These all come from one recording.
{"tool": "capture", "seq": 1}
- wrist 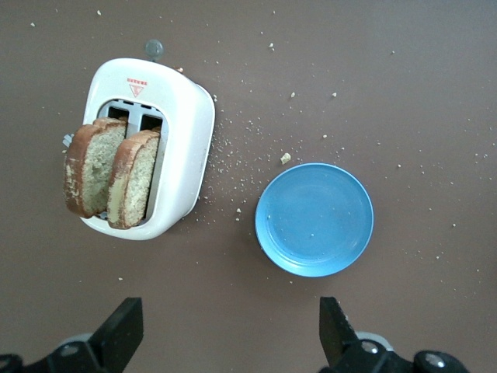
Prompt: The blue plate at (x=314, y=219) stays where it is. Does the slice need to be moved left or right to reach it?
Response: Right.

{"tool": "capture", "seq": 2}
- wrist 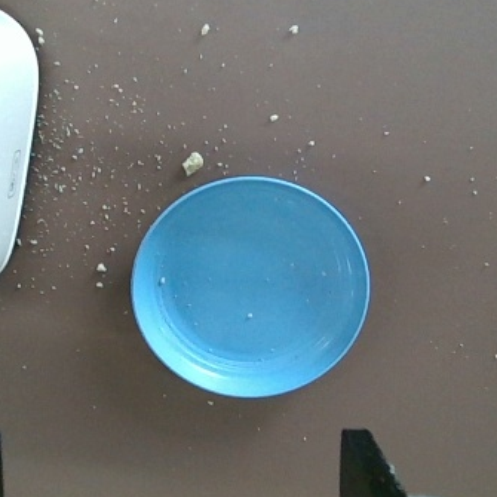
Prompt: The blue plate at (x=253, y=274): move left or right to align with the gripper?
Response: Left.

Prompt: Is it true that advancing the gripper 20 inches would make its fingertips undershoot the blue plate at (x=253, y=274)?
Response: No.

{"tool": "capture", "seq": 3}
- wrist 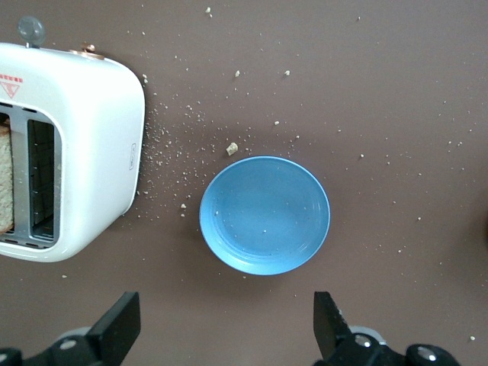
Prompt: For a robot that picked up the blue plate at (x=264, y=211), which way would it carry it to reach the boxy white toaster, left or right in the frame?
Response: Left.

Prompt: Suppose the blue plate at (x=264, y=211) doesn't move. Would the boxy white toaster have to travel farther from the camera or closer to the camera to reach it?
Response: Farther.

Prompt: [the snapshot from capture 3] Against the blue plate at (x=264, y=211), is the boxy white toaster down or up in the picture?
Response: Up.

